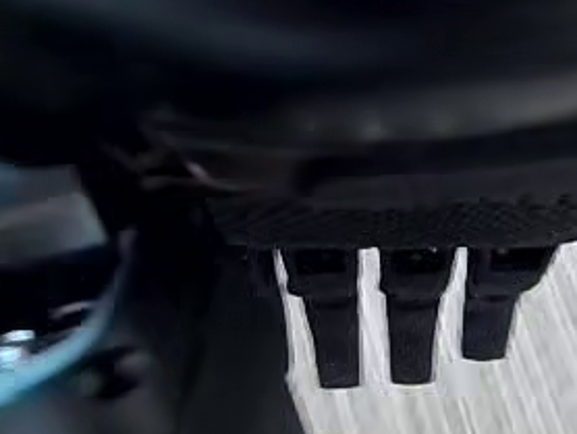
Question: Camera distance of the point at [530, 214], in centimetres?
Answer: About 7.4 cm.

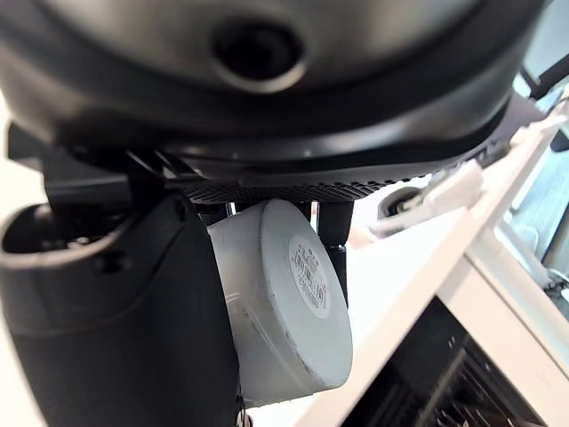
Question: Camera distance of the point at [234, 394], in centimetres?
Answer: About 7.3 cm.

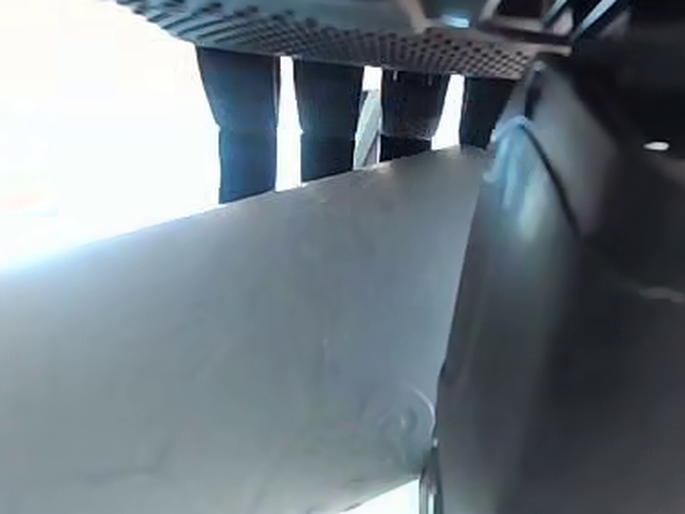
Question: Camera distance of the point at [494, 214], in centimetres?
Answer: About 5.9 cm.

